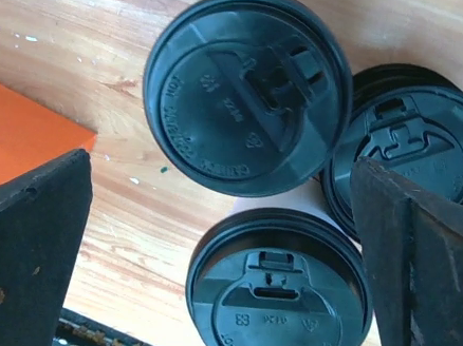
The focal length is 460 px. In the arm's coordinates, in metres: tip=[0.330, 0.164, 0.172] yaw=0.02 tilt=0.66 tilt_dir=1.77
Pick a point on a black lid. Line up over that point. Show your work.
Black lid: pixel (246, 79)
Going straight down, the gripper lands at: (234, 133)
Error right in the picture ≈ 0.005 m
Error up in the picture ≈ 0.022 m
Picture right, in the arm's axes = (cos(yaw), sin(yaw)) = (cos(0.02), sin(0.02)) = (1.000, 0.020)
Picture up, in the arm's axes = (-sin(yaw), cos(yaw)) = (-0.020, 1.000)
Move = error right × picture right + error up × picture up = 0.005 × (1.000, 0.020) + 0.022 × (-0.020, 1.000) = (0.005, 0.022) m
Goal = tip + move = (0.330, 0.164) + (0.005, 0.022) = (0.335, 0.186) m
Length of the move = √(0.005² + 0.022²) = 0.023 m
Lined up before moving (within 0.02 m)? 0.023 ≥ 0.02, so no
